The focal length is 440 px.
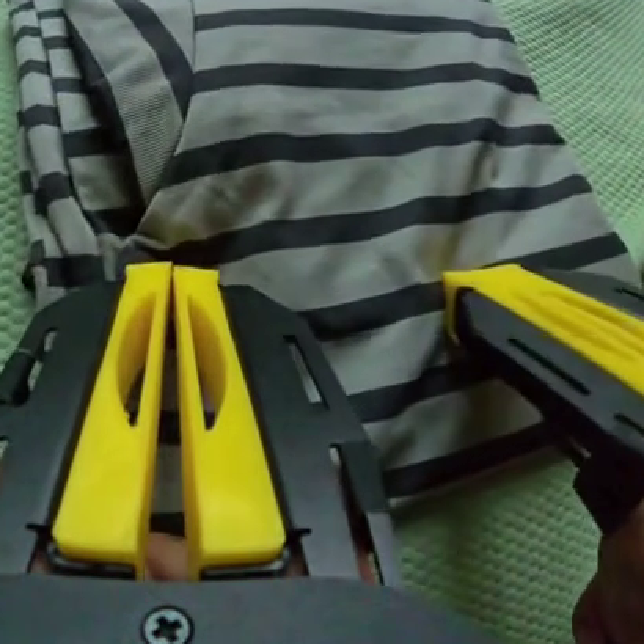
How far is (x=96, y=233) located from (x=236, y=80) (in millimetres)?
95

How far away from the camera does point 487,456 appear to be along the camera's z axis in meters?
0.20

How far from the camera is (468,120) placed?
23.2cm

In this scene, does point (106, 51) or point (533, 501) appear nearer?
point (106, 51)

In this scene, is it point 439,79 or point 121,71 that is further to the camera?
point 439,79

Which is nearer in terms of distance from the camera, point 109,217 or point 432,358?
point 109,217

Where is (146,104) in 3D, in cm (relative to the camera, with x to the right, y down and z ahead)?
(-6.8, -9.2, 15.9)

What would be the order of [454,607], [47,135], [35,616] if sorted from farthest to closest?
[454,607] → [47,135] → [35,616]

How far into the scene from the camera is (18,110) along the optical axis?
0.18m

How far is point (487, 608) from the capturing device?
0.634 ft

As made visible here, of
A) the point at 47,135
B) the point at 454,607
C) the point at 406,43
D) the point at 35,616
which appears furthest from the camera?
the point at 406,43

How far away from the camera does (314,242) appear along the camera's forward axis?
0.20m

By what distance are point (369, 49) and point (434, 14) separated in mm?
68

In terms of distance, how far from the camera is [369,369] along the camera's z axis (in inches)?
7.85

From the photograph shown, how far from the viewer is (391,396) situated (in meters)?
0.20

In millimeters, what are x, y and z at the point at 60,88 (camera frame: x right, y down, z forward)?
(-115, -110, 160)

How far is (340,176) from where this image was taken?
200mm

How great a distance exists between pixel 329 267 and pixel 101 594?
0.17m

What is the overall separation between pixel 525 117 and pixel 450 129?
0.217 feet

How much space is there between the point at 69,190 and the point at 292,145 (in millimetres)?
101

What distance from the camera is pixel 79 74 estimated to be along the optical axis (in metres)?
0.17

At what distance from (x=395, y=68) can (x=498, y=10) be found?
172 millimetres

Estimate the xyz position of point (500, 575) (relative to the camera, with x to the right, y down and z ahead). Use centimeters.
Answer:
(9.7, 12.2, 19.8)
